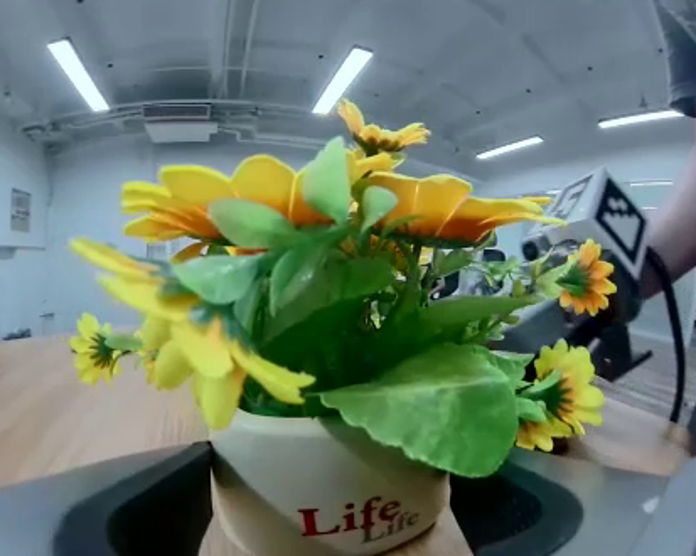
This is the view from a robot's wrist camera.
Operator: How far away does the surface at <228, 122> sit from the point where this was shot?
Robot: 330.9 centimetres
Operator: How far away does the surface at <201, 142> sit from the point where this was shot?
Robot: 363.4 centimetres
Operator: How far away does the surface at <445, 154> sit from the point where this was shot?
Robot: 520.3 centimetres
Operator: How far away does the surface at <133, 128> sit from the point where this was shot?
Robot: 304.2 centimetres
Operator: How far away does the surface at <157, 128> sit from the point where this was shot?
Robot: 286.1 centimetres
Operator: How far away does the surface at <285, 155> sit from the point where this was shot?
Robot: 424.6 centimetres
